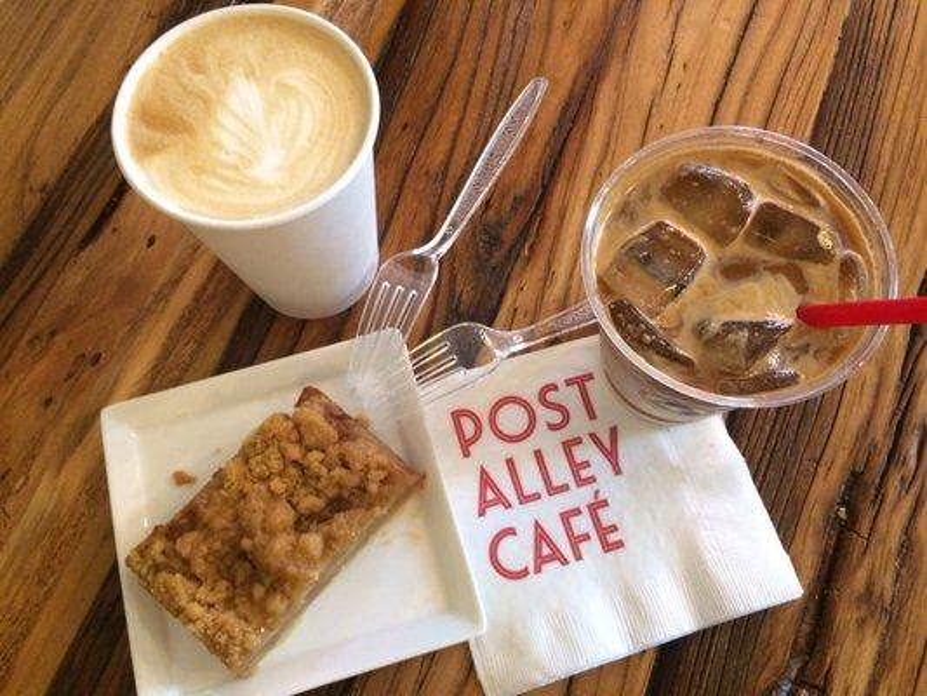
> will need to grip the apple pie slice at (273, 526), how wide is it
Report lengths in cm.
Approximately 5.3 centimetres
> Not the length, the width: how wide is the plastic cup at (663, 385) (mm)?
Approximately 101 millimetres
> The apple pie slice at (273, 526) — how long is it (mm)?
Approximately 90 millimetres
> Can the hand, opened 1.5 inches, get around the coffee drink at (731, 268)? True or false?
False
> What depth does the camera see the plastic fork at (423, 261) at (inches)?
Approximately 17.7 inches
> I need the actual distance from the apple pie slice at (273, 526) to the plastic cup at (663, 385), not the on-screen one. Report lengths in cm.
Approximately 13.8 centimetres
